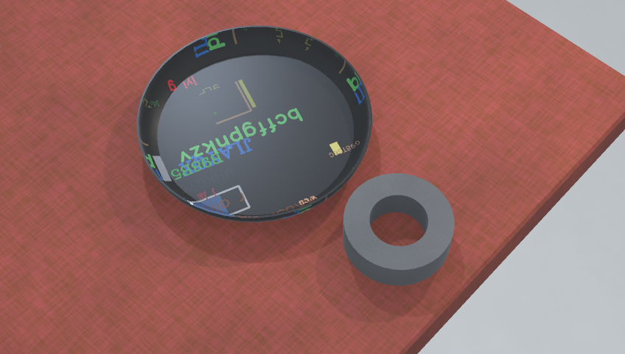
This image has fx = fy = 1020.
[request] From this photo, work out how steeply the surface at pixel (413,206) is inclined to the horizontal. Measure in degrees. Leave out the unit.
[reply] 90
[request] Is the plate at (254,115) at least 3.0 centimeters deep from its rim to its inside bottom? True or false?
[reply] False
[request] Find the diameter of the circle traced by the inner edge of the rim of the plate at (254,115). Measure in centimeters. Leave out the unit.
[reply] 13.4
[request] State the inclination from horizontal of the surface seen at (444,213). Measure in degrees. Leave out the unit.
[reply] 0
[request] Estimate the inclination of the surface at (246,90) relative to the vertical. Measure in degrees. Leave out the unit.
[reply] 90
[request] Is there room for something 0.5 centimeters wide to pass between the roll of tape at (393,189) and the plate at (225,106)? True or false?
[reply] True
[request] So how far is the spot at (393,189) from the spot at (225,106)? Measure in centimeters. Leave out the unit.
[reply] 11.9
